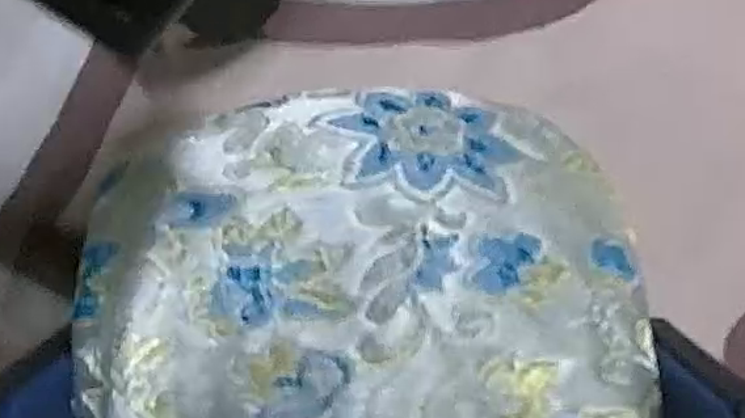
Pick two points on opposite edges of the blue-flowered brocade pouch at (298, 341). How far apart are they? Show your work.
Physical span ~ 7.2 cm
Edges: (72, 328), (655, 363)
Apparent span = sqrt((655 - 72)**2 + (363 - 328)**2) = 584 px
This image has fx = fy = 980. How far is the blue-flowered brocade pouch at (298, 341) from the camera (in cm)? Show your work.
Distance = focal length * physical span / apparent span = 980 * 7.2 / 584 = 12.1 cm
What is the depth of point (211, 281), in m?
0.118
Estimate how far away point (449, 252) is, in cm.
12.1
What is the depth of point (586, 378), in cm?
11.2
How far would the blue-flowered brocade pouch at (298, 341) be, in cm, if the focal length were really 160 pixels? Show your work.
Distance = focal length * physical span / apparent span = 160 * 7.2 / 584 = 2.0 cm
